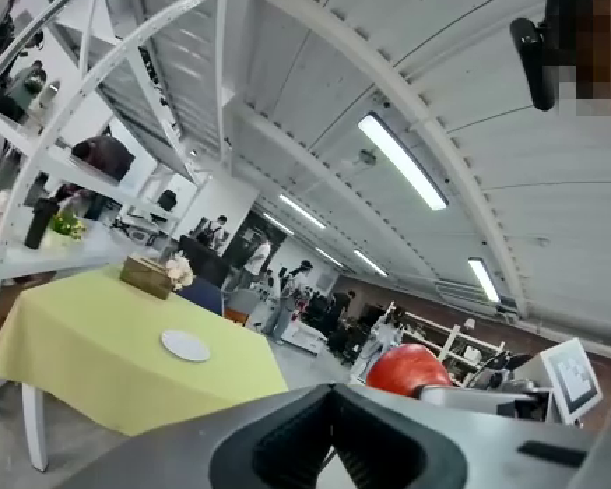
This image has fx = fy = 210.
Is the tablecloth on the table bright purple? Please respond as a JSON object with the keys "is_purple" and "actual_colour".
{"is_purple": false, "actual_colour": "yellow"}

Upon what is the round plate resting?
The plate is resting on a table covered with a cloth.

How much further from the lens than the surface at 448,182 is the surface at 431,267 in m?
2.01 meters

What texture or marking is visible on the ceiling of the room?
The ceiling is made of pale panels marked by thin seams and crossed by ribs.

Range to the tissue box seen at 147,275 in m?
0.73 meters

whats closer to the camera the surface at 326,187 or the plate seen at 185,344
the plate seen at 185,344

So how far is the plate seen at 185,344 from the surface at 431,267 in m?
4.70 meters

